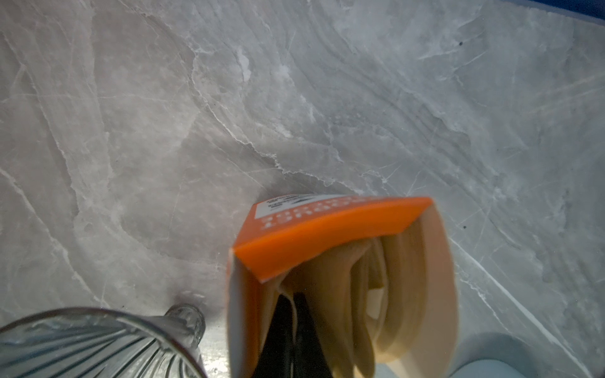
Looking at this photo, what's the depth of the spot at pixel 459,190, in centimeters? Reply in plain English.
From where the picture was taken, the spot at pixel 459,190 is about 18 cm away.
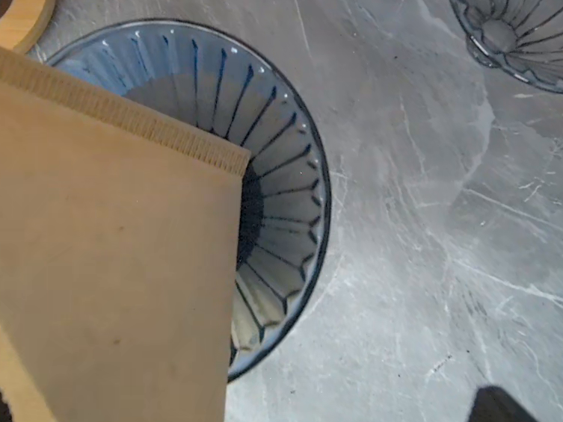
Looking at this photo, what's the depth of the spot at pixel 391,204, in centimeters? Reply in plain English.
From where the picture was taken, the spot at pixel 391,204 is about 30 cm away.
